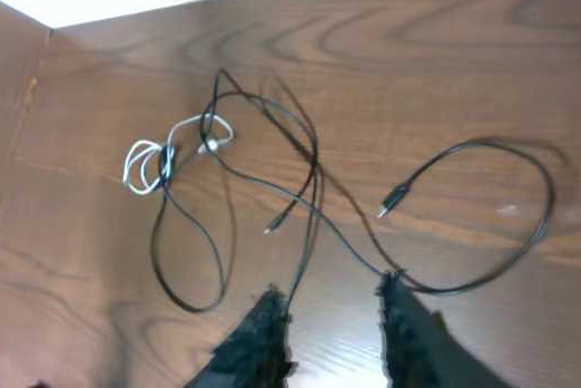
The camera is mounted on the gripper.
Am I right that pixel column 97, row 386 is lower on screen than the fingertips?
Yes.
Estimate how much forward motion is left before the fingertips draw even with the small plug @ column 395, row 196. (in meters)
That'd be 0.301 meters.
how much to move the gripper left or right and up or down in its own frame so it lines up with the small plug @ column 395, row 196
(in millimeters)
It's 83 millimeters to the right and 113 millimeters down.
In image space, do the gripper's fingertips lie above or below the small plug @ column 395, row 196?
In the image, the gripper's fingertips are below the small plug @ column 395, row 196.
